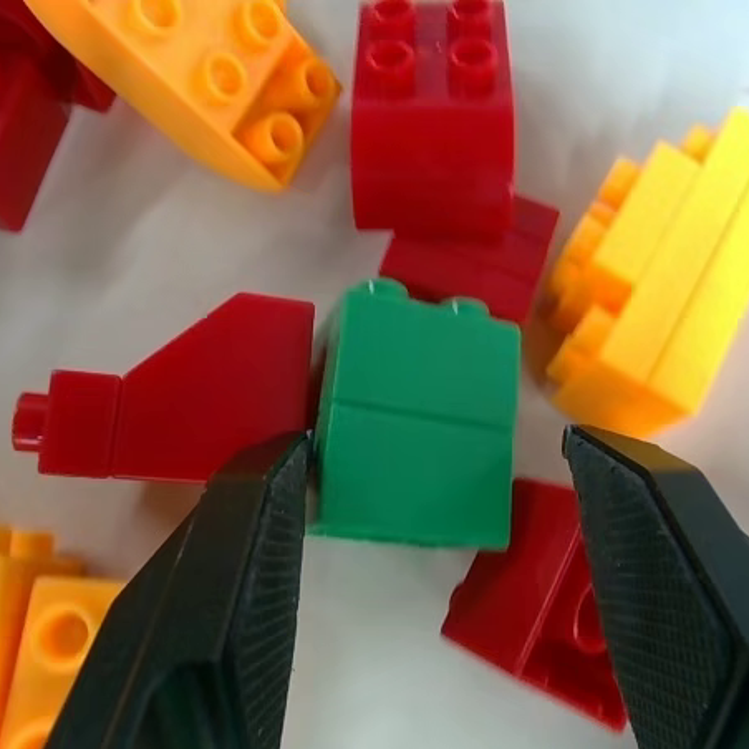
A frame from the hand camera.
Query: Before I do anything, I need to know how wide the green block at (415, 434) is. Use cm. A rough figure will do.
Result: 3 cm
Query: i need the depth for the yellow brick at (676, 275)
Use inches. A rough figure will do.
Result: 4 in
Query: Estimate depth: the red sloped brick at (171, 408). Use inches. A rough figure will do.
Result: 4 in
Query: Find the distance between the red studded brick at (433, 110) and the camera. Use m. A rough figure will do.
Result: 0.11 m
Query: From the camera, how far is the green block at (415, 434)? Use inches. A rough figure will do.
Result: 4 in
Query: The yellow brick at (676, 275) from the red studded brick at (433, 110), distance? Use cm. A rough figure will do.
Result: 5 cm
